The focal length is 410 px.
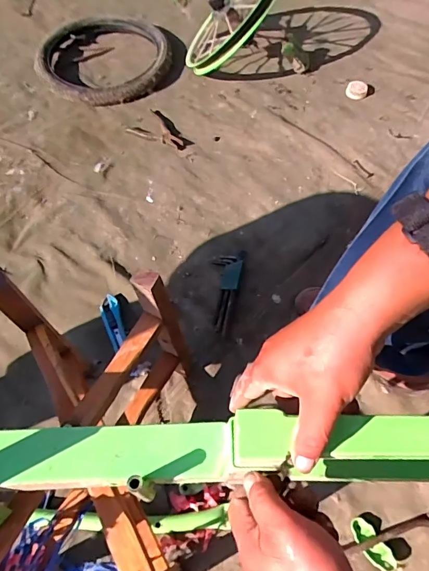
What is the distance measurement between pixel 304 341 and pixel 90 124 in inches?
37.67

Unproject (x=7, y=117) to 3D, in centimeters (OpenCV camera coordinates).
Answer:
(-53.5, -43.4, 107.0)

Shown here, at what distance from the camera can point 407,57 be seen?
3.663ft

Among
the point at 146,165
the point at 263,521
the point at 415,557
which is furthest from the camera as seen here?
the point at 146,165

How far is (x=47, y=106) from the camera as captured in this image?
1061 millimetres

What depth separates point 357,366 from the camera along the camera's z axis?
0.918 ft

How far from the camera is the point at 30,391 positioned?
2.329 ft

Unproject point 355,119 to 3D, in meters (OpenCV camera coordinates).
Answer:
(0.348, -0.410, 1.025)

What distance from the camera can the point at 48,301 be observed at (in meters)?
0.815

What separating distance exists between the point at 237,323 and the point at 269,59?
0.800 m

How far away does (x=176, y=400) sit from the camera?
701 mm

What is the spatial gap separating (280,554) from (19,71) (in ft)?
4.260

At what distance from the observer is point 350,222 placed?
2.859 feet

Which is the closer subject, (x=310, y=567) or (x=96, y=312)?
(x=310, y=567)

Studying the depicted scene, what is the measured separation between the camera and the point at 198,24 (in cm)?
116.7

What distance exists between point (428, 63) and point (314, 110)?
0.351 m

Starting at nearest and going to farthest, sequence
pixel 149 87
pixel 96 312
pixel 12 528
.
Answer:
1. pixel 12 528
2. pixel 96 312
3. pixel 149 87

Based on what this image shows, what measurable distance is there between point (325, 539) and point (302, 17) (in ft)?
4.487

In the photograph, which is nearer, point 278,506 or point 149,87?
point 278,506

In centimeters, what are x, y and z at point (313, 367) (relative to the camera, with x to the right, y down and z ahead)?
(6.8, 5.7, 28.6)

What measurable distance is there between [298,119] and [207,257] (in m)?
0.460

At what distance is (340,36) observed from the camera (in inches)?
47.74

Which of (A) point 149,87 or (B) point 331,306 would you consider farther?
(A) point 149,87
